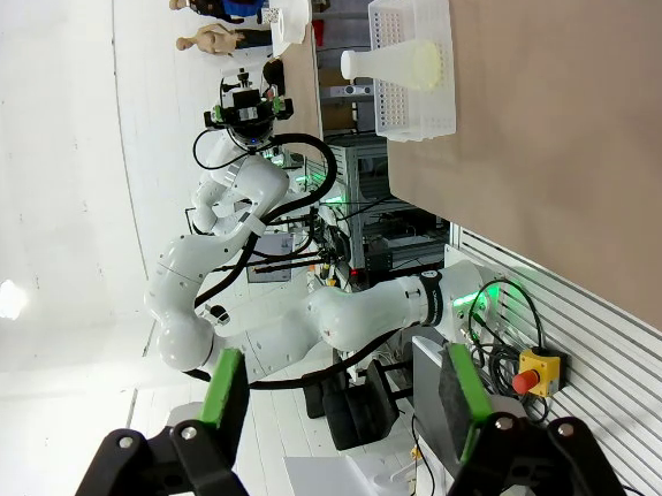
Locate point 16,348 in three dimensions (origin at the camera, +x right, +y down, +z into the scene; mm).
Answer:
(-3143, 1002, 3262)

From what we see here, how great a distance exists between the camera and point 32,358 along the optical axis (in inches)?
124.39

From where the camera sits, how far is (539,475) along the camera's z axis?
0.290ft

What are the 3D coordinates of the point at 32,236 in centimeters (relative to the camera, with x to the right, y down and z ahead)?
(-285.6, -11.2, 329.6)

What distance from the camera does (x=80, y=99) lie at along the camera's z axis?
3.11 m

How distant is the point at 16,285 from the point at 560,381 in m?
4.48

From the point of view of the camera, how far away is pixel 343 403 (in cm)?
259.7

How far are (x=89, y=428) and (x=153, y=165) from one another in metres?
2.30

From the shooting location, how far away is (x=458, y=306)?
88.7cm

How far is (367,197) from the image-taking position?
2189 millimetres

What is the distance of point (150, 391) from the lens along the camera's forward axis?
2.98 metres

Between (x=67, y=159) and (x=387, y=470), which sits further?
(x=67, y=159)

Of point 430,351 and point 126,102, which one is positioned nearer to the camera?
point 430,351

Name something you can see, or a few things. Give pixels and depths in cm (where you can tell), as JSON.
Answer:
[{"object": "basket", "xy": [386, 36]}, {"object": "flask", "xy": [401, 62], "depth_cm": 65.5}]

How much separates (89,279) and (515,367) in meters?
3.90

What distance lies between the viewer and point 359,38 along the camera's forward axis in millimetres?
3057

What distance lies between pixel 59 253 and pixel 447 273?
3.81 metres

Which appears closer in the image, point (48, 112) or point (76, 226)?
point (48, 112)
